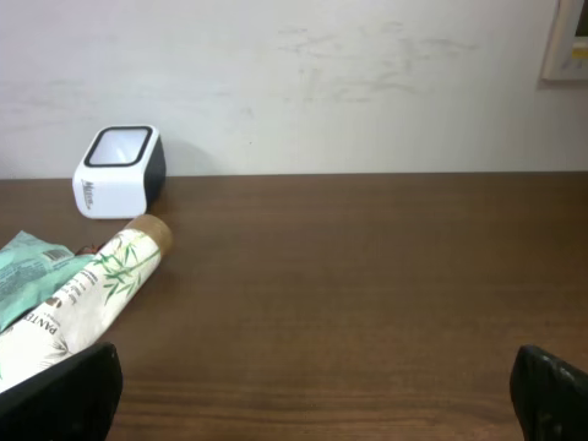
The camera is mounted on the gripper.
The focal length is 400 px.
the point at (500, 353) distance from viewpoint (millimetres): 304
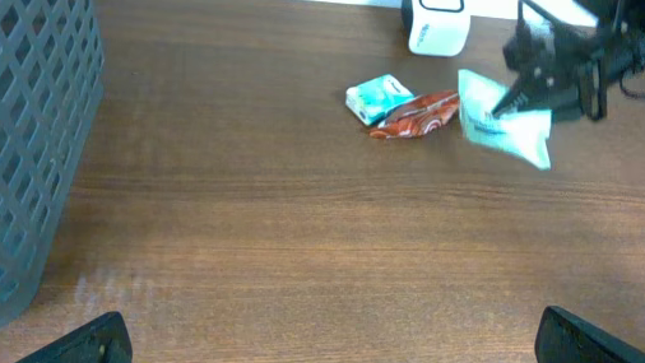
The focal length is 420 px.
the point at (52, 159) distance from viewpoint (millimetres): 360
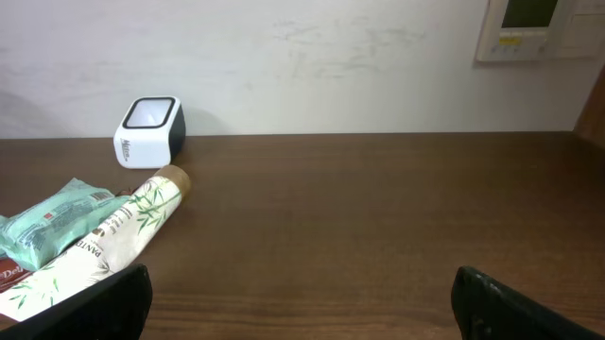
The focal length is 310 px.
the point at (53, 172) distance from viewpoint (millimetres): 507
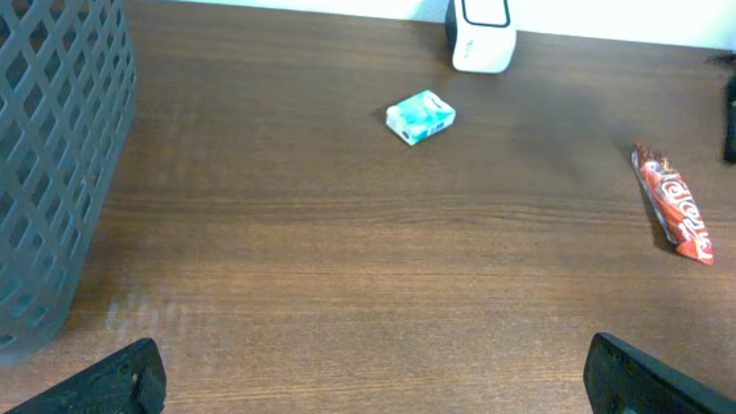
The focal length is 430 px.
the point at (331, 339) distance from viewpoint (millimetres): 374
